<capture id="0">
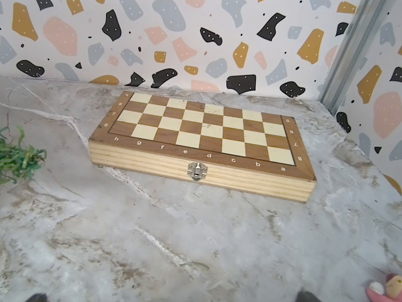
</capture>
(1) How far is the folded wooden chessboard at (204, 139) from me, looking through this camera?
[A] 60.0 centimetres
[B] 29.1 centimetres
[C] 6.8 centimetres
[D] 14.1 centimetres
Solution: B
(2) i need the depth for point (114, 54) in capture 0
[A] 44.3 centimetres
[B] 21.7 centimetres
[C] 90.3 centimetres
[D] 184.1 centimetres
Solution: A
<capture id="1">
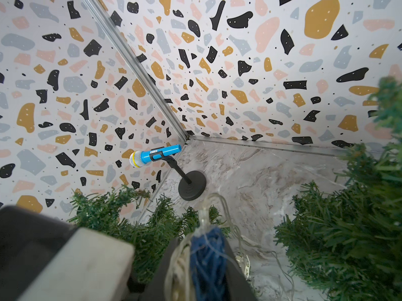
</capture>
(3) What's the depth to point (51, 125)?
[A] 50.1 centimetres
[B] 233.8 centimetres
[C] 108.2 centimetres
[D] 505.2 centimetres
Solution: A
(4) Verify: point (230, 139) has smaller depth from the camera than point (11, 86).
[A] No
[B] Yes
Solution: A
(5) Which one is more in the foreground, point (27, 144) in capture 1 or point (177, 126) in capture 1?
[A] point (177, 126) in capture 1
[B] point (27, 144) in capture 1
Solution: B
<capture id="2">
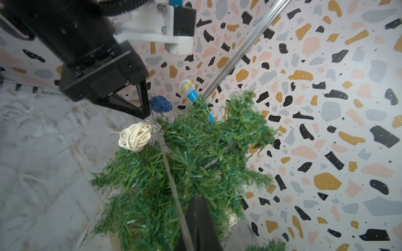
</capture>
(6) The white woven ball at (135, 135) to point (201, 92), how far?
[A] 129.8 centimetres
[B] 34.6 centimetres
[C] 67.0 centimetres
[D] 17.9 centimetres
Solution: C
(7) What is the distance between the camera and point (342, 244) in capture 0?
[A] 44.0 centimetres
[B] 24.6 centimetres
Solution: B
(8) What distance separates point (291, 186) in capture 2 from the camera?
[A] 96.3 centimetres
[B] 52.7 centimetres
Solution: B
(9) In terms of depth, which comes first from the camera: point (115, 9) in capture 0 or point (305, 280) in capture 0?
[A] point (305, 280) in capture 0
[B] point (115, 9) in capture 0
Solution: A
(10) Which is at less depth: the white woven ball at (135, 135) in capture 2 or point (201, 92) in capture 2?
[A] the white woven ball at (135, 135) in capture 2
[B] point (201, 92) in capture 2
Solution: A
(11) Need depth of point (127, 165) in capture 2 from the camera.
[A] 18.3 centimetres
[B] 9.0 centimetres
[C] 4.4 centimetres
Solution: A
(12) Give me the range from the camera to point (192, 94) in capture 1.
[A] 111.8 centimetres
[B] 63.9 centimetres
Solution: B
